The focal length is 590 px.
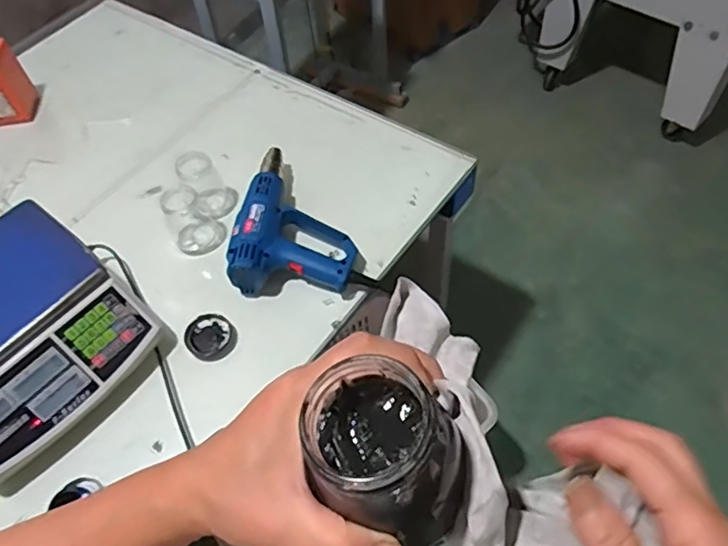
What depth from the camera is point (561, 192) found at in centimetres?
171.4

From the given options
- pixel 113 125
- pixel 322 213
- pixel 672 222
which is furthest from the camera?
pixel 672 222

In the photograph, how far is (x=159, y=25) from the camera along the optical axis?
128.7 centimetres

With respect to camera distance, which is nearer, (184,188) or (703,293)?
(184,188)

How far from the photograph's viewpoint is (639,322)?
5.050ft

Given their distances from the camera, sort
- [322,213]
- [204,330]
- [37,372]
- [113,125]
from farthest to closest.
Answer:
[113,125]
[322,213]
[204,330]
[37,372]

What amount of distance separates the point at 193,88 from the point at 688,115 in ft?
4.55

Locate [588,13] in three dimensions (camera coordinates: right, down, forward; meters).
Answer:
(0.653, -0.756, 1.710)

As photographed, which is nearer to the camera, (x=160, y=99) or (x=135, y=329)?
(x=135, y=329)

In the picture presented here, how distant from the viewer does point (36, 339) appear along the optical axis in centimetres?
71.6

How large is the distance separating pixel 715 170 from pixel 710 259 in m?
0.32

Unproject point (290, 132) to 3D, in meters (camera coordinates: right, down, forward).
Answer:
(-0.129, -0.249, 1.039)

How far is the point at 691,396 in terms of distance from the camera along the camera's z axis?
1.24 m

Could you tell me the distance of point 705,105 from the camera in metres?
1.63

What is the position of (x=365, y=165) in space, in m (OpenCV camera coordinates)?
(0.003, -0.180, 0.983)

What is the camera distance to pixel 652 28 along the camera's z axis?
68.71 inches

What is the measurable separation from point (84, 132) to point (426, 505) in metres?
1.05

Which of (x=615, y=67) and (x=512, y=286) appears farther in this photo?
(x=615, y=67)

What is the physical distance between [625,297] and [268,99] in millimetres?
1074

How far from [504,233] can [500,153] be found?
38.2 centimetres

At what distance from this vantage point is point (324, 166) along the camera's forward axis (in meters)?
1.00

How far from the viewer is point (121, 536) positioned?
26.5 cm

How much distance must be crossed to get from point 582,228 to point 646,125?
1.537ft
